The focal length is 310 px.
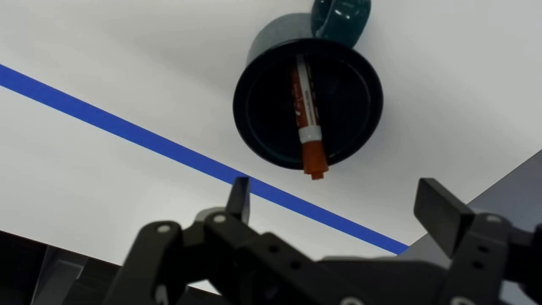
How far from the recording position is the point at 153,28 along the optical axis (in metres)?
0.270

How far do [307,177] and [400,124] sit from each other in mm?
121

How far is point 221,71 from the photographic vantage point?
294 mm

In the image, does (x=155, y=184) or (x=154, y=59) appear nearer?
(x=154, y=59)

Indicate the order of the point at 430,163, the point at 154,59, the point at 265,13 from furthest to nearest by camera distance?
the point at 430,163 > the point at 154,59 > the point at 265,13

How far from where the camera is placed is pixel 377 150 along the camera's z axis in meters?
0.351

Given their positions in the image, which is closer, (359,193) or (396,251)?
(359,193)

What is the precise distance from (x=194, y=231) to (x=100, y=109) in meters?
0.262

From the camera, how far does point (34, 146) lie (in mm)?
347

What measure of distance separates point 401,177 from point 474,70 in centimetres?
13.9

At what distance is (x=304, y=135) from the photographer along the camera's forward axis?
22.8 centimetres

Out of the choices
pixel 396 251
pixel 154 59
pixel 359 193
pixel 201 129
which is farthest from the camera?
pixel 396 251

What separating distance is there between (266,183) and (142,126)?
0.155m

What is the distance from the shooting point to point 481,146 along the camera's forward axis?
346mm

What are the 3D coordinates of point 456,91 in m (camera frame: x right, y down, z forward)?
(0.181, -0.062, 0.306)

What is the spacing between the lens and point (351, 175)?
0.375 metres

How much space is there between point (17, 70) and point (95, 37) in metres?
0.089

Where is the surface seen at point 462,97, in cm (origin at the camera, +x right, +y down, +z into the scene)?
(18.9, -5.6, 31.0)

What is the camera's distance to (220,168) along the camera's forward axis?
370 mm

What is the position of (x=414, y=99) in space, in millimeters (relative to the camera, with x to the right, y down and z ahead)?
(141, -55, 311)

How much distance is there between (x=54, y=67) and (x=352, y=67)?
273 millimetres

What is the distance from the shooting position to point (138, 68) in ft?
0.960

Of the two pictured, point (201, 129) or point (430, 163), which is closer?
point (201, 129)
